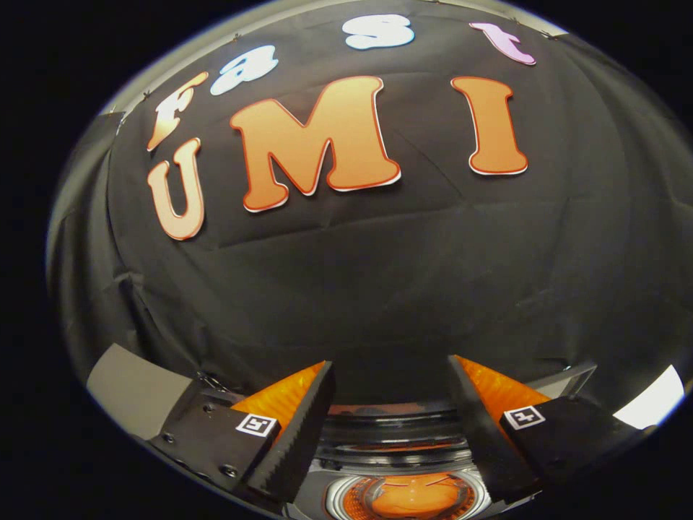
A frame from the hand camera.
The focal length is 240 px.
**Need depth of pixel (x=342, y=284) from the camera. Report lengths in inches.**
Around 23.3 inches

**Between pixel (x=220, y=413) and pixel (x=425, y=305), which is nearer the lens?**
Pixel (x=220, y=413)

**is pixel (x=213, y=291) more distant from the lens than pixel (x=495, y=390)
Write 1 for yes and 0 for no.**
1

**how far apart pixel (x=204, y=364) and pixel (x=213, y=291)
Report lengths in inches.**
Around 22.1 inches

**Quick one: depth of pixel (x=204, y=364)? Report lengths in inches.**
Around 35.2 inches

**the depth at pixel (x=375, y=145)? Report lengths in inches.**
Around 18.0 inches

**Measure pixel (x=425, y=305) to pixel (x=375, y=145), straight line. Report lengths in inches.**
Around 18.3 inches

